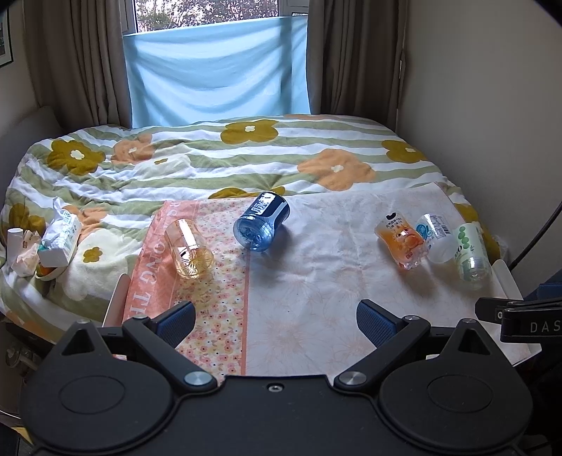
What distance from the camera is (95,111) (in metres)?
1.14

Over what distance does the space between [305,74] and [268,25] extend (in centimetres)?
38.7

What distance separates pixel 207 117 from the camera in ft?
4.82

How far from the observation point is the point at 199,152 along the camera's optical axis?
1.01 m

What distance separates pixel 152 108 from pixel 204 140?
68.7 centimetres

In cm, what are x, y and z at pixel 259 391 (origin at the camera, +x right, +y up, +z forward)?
(-0.4, -3.7, 5.7)

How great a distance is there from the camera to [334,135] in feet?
3.62

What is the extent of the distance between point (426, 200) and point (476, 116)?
0.70 metres

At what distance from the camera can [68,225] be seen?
61.1 centimetres

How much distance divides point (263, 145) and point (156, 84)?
3.000 ft

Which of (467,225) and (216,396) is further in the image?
(467,225)

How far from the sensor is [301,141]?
1058 mm

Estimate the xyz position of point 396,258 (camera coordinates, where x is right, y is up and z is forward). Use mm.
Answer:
(187, -23, 374)

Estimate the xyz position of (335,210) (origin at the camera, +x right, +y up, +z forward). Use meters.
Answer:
(0.114, 0.063, 0.485)

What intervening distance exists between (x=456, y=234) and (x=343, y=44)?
1.30 m

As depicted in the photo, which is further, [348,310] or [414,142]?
[414,142]

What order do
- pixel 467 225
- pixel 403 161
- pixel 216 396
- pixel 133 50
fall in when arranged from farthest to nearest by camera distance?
pixel 133 50
pixel 403 161
pixel 467 225
pixel 216 396

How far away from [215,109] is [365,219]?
4.470ft

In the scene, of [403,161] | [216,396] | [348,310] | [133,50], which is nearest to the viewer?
[216,396]

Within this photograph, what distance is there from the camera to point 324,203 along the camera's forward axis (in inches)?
19.61

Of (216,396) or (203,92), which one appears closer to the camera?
(216,396)

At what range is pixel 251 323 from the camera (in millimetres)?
332

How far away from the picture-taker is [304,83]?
4.503 feet
